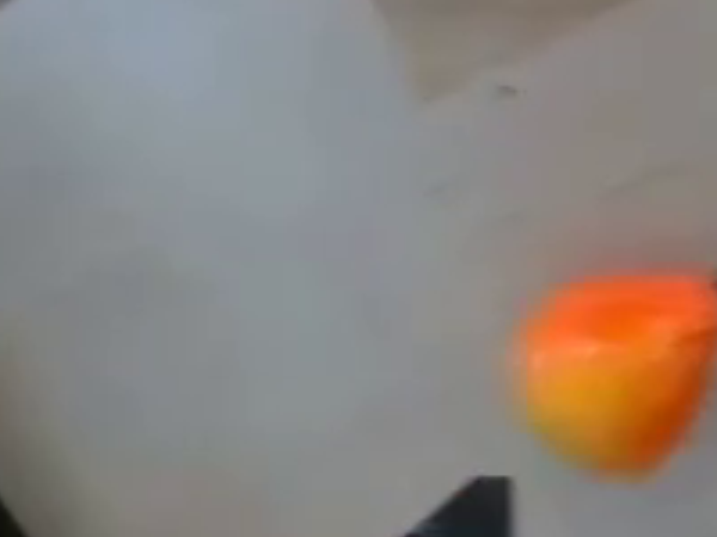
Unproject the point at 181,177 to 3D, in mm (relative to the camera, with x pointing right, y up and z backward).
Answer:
(-28, 14, -194)

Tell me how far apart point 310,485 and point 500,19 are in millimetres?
86

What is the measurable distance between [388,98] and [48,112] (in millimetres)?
55

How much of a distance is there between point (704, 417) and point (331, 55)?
8.3cm

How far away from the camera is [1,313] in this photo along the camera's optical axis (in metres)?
0.208

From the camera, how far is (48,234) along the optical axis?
201mm

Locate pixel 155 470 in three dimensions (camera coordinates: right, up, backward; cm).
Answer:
(-3.5, -3.6, -21.0)

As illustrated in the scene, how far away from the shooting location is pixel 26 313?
20.7 cm

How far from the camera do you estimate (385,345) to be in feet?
0.637

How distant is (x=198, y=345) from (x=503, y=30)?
7.3 centimetres

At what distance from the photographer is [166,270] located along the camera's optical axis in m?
0.199

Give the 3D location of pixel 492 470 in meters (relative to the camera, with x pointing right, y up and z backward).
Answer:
(0.023, -0.035, -0.196)

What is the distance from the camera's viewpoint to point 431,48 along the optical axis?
0.179 meters

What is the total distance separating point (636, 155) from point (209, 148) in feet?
0.221

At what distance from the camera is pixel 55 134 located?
7.73 inches

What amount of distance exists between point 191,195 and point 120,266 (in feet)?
0.060

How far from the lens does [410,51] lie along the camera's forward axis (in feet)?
0.590

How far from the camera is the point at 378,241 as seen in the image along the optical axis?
189mm
